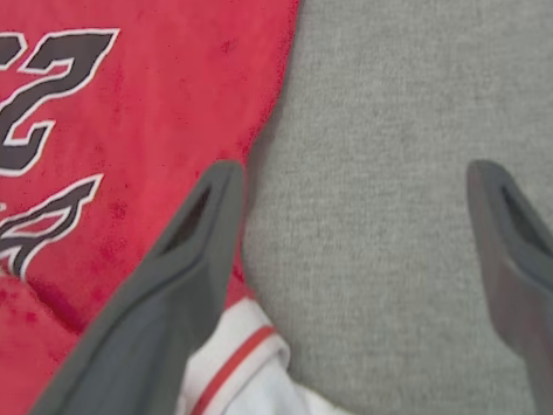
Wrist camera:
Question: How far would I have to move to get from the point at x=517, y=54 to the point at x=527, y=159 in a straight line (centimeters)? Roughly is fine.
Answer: 5

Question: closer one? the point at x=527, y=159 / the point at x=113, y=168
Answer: point at x=527, y=159

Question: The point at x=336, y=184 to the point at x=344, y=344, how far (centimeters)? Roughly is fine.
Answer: 5

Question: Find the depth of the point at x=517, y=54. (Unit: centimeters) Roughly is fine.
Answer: 20

